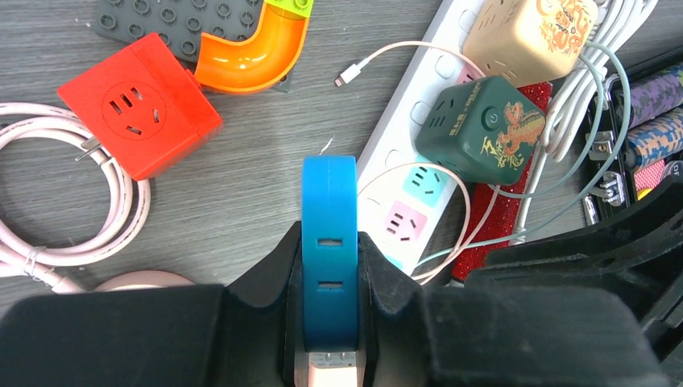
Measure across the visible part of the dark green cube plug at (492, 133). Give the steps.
True size ≈ 7.4 cm
Edges: (435, 103), (531, 154)
Size in pixels = sqrt((531 - 435)^2 + (154 - 103)^2) = 109 px
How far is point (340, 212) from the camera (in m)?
0.103
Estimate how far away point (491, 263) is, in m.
0.243
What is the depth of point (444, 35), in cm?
26.6
